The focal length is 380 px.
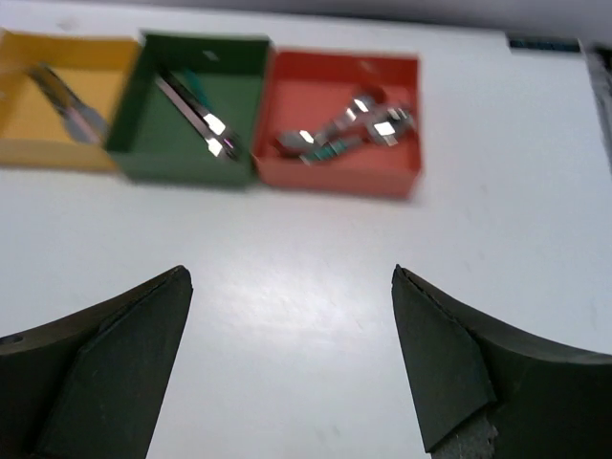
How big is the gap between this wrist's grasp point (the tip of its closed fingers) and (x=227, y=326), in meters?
0.29

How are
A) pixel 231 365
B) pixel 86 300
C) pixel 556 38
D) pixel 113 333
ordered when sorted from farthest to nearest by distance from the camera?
1. pixel 556 38
2. pixel 86 300
3. pixel 231 365
4. pixel 113 333

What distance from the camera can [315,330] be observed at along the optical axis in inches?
16.26

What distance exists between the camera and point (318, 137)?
49.7 cm

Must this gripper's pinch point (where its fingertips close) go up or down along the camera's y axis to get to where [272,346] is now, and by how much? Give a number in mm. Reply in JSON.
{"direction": "down", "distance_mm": 105}

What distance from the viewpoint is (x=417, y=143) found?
456 millimetres

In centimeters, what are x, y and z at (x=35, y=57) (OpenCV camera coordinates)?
(-41.4, -27.2, 56.7)

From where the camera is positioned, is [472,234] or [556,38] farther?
[556,38]

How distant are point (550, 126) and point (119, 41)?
2.031 feet

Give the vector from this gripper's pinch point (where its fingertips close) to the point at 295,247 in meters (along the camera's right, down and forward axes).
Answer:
(-0.006, -0.002, 0.303)

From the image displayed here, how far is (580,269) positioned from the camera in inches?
16.97

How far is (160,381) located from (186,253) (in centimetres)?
34.7

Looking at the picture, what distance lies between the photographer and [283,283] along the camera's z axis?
0.43 m

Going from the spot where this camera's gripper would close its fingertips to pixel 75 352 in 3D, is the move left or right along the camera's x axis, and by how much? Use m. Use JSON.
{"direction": "left", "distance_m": 0.041}

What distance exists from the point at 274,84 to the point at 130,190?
25.0 centimetres

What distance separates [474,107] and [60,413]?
1.911 ft

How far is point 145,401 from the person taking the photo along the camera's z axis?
0.11 m

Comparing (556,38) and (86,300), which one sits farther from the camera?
(556,38)

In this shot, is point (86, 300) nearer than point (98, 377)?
No

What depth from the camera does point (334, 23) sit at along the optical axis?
1.998 feet

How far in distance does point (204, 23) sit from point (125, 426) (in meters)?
0.67

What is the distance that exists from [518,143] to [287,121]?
317 millimetres

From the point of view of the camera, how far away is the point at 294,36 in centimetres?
59.8

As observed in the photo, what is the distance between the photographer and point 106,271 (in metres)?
0.45

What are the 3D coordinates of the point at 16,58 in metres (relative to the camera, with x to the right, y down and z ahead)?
(-0.427, -0.260, 0.547)

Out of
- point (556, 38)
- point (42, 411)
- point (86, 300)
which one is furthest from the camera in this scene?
point (556, 38)

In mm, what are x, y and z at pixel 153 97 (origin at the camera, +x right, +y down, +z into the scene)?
(-226, -205, 550)
